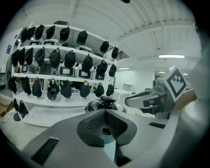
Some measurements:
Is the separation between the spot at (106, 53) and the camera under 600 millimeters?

Nope.

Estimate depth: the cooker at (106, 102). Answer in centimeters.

28.1

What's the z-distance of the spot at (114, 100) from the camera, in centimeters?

26.9

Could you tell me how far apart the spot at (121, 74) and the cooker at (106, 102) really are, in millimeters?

4942

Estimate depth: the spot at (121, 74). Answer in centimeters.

476.7

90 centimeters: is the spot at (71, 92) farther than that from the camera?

Nope.

